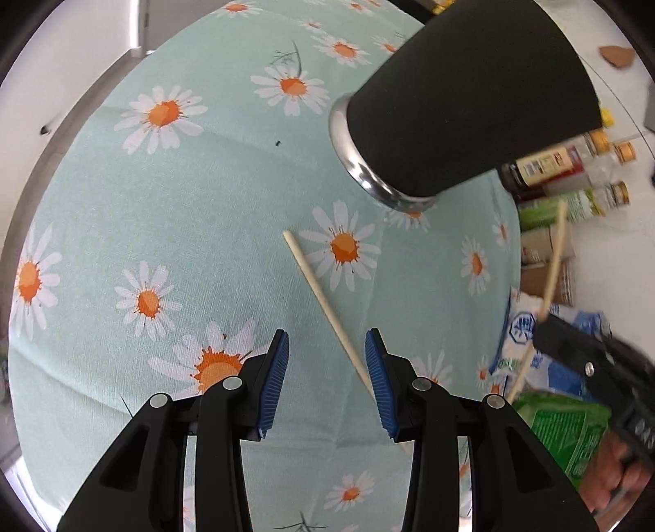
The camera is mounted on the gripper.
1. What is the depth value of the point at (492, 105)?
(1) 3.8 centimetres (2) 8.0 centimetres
2
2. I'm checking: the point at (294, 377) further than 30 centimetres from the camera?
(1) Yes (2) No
2
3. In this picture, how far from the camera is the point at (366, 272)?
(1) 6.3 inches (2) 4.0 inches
1
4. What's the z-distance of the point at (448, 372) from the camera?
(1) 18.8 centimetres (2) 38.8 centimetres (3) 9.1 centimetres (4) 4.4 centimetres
1
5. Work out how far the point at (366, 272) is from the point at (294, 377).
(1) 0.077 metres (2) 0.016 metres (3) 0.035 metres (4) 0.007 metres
1
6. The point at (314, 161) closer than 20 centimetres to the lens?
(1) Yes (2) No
1
